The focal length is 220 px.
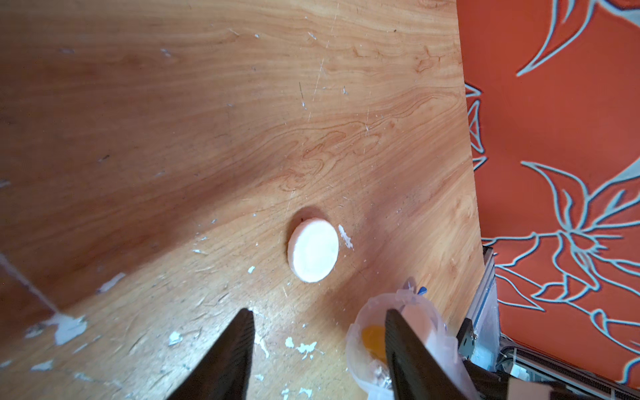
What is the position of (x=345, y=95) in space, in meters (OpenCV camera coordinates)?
(0.020, -0.085, 0.207)

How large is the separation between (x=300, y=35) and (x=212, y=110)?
9.2cm

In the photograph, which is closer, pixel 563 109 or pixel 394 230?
pixel 394 230

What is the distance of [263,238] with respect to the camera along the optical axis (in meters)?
0.156

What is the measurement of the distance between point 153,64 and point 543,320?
84.3 centimetres

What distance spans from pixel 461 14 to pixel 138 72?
0.571 meters

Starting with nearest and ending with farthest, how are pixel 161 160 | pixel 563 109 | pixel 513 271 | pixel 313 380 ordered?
pixel 161 160
pixel 313 380
pixel 563 109
pixel 513 271

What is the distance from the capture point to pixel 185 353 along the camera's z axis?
4.94 inches

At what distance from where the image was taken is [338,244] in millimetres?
204

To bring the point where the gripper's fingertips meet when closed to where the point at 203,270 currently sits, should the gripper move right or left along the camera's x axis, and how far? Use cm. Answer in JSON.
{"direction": "left", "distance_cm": 7.0}

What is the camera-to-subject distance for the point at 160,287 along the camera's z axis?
117 millimetres

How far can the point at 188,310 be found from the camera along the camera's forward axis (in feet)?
0.414

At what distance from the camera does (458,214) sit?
1.315 ft

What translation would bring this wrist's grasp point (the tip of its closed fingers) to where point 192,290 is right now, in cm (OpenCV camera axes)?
(-7.5, 0.1, 3.2)

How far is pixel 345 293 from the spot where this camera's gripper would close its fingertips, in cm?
12.3

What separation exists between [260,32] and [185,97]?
69 mm

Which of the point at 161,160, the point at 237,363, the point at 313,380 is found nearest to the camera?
the point at 237,363

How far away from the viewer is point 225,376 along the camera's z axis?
0.069m

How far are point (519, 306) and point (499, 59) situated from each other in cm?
56.3

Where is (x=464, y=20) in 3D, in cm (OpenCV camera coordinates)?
(28.3, -32.4, 44.7)

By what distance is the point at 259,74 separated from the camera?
0.500 feet

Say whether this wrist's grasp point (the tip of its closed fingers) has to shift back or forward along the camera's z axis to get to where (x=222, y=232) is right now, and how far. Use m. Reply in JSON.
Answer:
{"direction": "forward", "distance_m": 0.043}

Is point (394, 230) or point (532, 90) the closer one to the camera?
point (394, 230)

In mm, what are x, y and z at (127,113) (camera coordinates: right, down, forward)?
(-95, -36, 108)

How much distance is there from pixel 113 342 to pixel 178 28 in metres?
0.152

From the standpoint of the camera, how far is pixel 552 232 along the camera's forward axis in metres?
0.474

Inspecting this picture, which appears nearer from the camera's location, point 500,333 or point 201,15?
point 201,15
